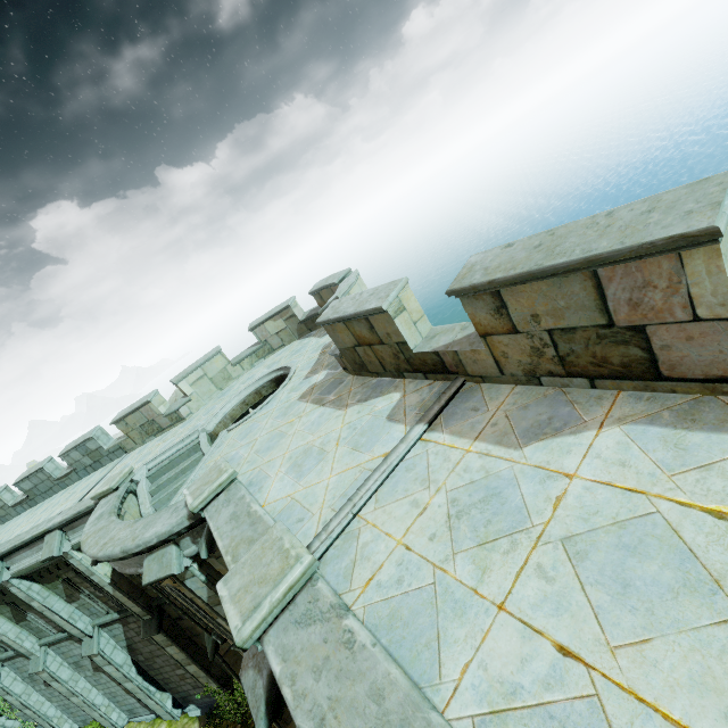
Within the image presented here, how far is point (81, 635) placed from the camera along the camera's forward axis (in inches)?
561

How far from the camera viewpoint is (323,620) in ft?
10.1

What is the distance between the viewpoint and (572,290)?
3217mm

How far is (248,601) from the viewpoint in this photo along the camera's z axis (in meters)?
3.42

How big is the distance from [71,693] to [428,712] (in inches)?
886

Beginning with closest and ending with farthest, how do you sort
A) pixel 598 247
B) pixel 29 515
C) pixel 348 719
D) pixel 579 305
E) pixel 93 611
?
pixel 348 719
pixel 598 247
pixel 579 305
pixel 93 611
pixel 29 515

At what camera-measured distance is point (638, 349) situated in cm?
315

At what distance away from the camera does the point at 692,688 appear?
1.78 metres

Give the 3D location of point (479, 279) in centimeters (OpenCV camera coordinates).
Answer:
(122, -90, 385)

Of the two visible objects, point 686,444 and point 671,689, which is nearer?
point 671,689

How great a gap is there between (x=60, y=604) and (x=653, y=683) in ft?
63.3

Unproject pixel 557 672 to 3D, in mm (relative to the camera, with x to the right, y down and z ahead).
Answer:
(1122, 1786, 2105)

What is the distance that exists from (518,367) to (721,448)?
193cm

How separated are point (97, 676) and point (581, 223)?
78.6 ft

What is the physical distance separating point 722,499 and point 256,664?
4.29 metres

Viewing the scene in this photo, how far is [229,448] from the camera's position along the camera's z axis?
8.58m

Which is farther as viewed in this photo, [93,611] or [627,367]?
[93,611]

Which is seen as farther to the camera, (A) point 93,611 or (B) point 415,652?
(A) point 93,611

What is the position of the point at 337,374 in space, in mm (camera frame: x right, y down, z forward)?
(-633, 256, 8625)

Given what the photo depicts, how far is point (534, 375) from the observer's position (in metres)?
4.21

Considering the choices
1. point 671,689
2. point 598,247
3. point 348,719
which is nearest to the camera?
point 671,689

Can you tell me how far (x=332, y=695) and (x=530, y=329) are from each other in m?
3.55

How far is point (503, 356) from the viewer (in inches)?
171
